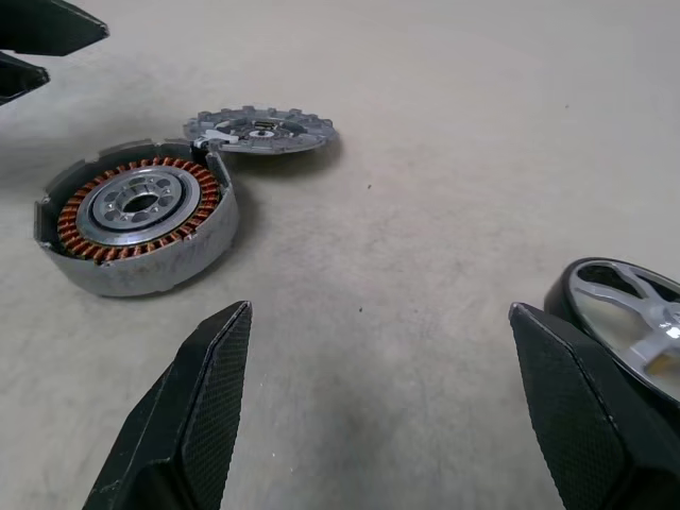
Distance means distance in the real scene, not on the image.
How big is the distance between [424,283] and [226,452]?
0.419 feet

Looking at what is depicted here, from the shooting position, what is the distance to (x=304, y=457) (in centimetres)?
13.7

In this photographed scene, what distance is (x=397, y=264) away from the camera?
197mm

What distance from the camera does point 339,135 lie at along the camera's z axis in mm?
274

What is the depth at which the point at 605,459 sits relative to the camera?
64 millimetres

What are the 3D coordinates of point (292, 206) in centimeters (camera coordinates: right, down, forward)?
(-2.2, -2.6, 22.7)

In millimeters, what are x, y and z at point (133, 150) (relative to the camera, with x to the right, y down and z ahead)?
(-106, -55, 220)

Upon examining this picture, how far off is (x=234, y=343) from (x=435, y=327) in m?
0.10

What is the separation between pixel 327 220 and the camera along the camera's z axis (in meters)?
0.22

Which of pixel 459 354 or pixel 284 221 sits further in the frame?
pixel 284 221

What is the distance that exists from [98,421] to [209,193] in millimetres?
106

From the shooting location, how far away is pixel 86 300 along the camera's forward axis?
18.7 cm

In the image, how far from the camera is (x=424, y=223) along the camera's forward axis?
0.707 ft

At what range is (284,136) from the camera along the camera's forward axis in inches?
9.24

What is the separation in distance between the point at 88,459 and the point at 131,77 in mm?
302

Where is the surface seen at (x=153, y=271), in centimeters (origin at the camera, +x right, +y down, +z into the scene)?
(-7.6, 0.7, 17.5)

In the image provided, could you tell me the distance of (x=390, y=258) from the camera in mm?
199

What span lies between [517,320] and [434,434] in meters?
0.06

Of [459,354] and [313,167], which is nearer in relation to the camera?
[459,354]

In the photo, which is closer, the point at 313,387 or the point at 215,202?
the point at 313,387

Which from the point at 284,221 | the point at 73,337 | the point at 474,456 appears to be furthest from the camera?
the point at 284,221

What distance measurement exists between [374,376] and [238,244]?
0.10 m

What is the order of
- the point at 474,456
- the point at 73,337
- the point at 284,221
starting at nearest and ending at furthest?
the point at 474,456
the point at 73,337
the point at 284,221
